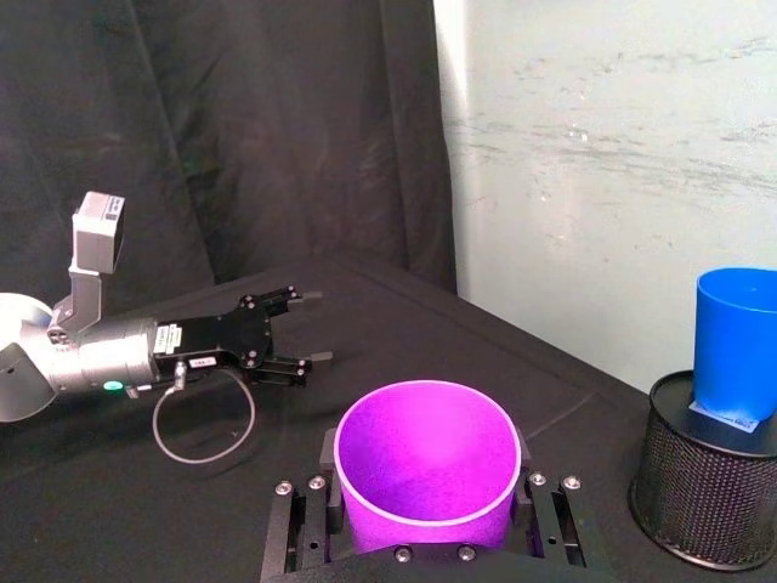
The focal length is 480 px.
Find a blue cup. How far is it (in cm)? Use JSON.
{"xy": [735, 344], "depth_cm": 27.0}
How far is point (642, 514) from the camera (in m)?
0.34
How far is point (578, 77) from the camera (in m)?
0.73
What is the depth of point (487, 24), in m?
0.86
